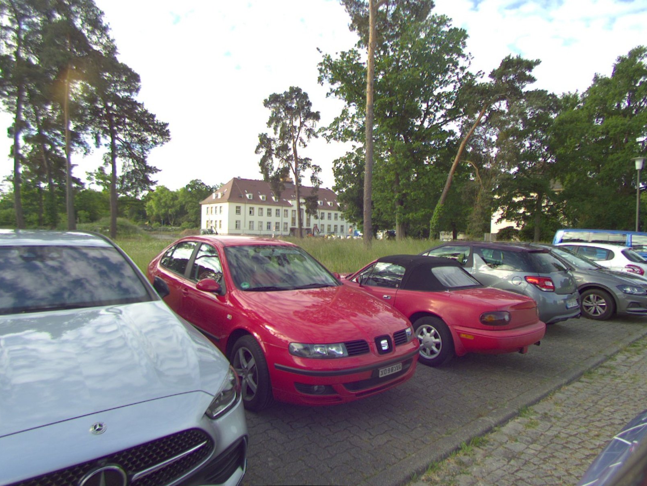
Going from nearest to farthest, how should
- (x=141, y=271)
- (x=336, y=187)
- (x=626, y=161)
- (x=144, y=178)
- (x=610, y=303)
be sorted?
(x=141, y=271), (x=610, y=303), (x=144, y=178), (x=626, y=161), (x=336, y=187)

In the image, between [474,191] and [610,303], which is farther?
[474,191]

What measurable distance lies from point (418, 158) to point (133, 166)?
37.0 m

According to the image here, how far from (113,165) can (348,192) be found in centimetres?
4275

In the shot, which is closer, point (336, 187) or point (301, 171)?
point (301, 171)

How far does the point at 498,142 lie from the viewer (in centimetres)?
4098

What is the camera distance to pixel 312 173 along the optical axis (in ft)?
189

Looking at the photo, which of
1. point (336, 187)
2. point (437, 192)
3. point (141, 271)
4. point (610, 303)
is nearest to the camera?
point (141, 271)

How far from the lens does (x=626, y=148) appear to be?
5452cm

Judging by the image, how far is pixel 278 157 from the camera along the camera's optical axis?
5772 centimetres

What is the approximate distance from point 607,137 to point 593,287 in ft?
216

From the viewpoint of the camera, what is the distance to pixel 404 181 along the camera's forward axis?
4490 cm

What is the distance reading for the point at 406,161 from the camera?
148ft

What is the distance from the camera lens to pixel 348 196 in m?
73.1

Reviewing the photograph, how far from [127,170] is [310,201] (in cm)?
2373

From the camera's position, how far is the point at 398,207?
47543mm

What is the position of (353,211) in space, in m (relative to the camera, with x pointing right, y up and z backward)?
(5.40, 5.51, -73.89)

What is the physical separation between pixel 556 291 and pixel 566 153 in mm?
52358

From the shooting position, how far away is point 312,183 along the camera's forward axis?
57.8 meters

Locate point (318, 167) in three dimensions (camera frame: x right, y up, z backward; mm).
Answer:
(-846, 10212, -56807)

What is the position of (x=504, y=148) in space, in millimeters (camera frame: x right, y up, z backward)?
(18021, 9025, -40834)

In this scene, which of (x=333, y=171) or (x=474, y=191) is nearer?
(x=474, y=191)

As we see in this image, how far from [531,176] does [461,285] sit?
48.7 metres
